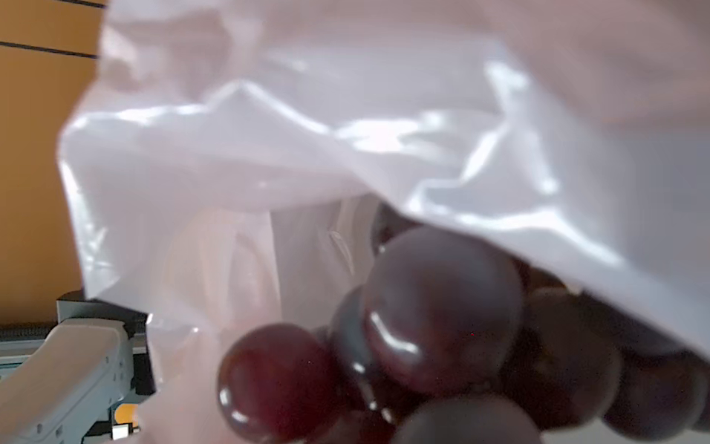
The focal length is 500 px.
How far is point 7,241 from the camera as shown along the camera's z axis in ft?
1.749

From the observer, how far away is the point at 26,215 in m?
0.519

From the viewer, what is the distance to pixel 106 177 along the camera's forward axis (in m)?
0.068

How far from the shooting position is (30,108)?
0.455m

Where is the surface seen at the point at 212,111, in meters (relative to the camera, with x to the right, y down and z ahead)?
(-0.014, -0.010, 0.057)

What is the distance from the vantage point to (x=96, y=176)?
67 mm

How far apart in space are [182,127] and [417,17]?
2.8 cm

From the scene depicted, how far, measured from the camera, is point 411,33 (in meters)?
0.047

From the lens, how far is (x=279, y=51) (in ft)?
0.172

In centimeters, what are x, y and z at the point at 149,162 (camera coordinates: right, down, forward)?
(-2.4, -0.6, 6.5)

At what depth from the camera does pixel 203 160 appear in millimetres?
64

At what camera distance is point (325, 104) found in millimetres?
51

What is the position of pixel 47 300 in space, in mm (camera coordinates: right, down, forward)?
(-334, 85, 594)
